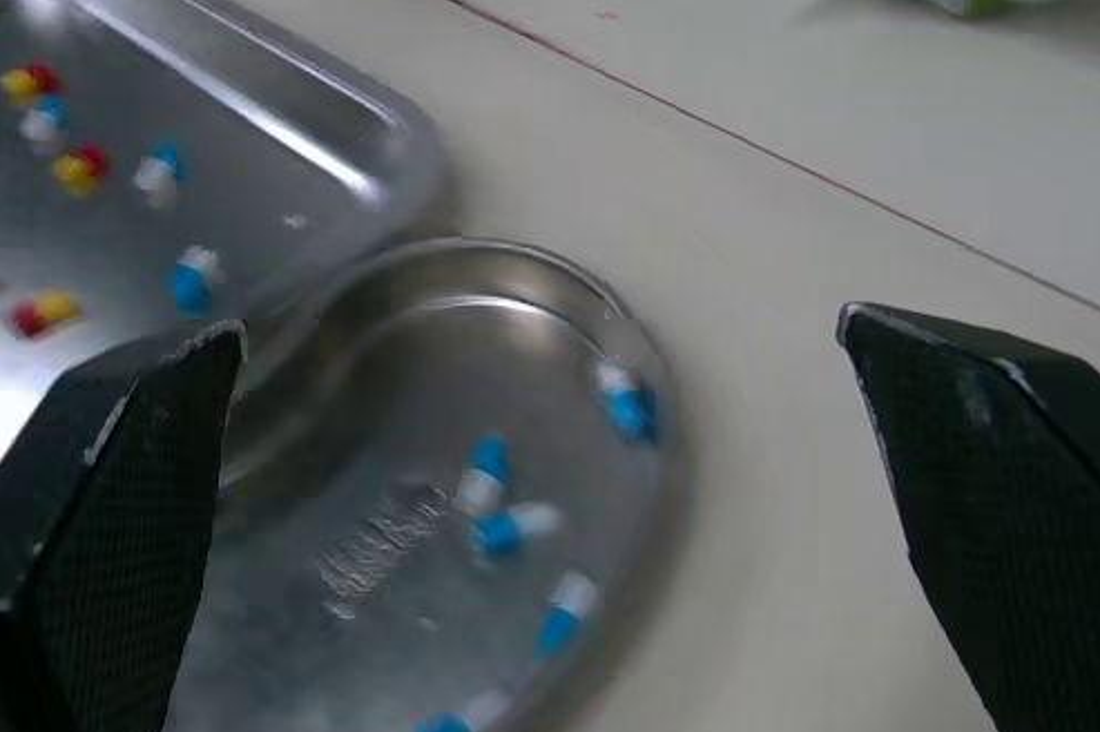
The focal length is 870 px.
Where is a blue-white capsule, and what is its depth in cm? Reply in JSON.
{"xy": [485, 483], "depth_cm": 21.7}
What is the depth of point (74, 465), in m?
0.064
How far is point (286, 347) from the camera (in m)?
0.233
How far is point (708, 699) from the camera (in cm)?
17.3
